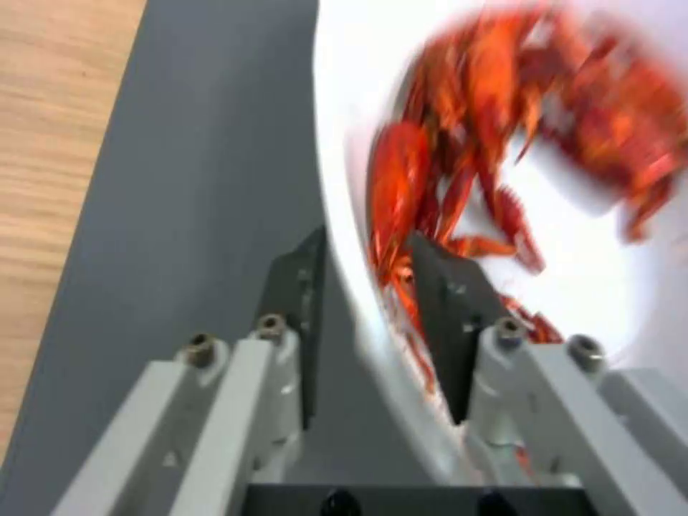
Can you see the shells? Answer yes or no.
yes
